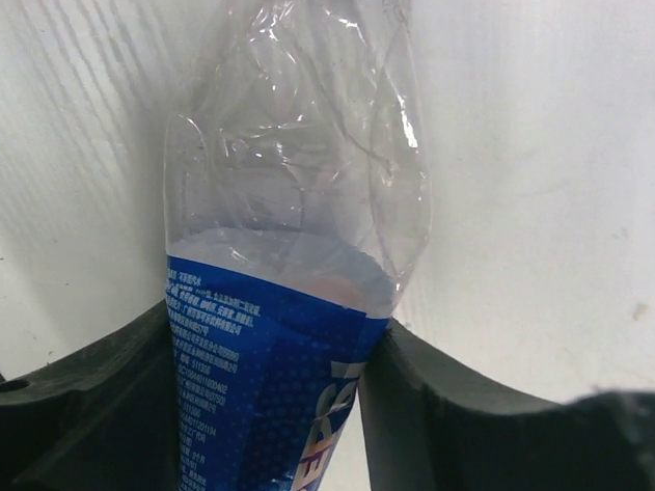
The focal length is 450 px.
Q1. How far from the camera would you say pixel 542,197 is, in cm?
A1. 16.1 cm.

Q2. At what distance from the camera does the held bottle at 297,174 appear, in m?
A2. Somewhere near 0.138 m.

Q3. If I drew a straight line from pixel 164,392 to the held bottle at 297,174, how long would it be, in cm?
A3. Just about 7.3 cm.

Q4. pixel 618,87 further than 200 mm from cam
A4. Nope.

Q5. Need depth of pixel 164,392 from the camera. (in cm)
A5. I'd say 10.5 cm.

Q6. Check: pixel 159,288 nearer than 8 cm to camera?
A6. Nope.

